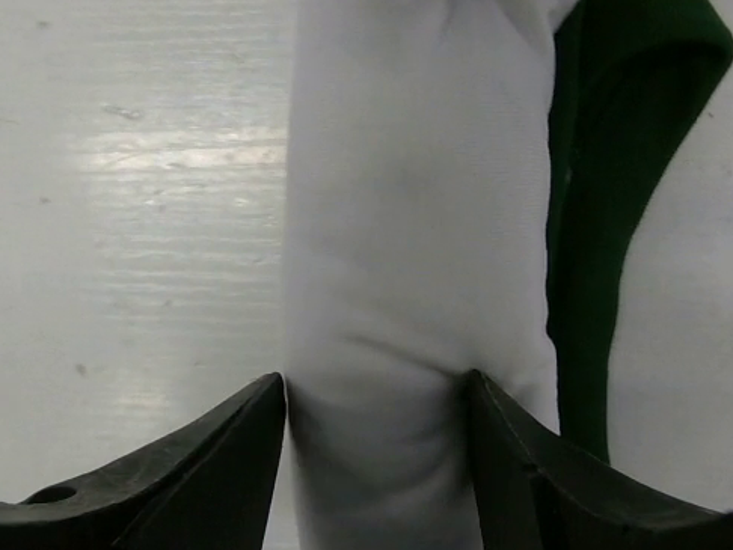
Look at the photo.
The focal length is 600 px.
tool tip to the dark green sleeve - 11 cm.
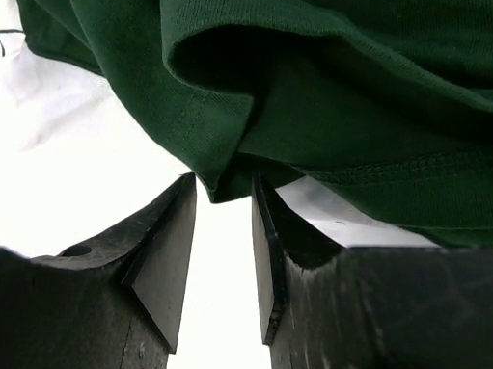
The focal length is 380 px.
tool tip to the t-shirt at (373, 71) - 7 cm.
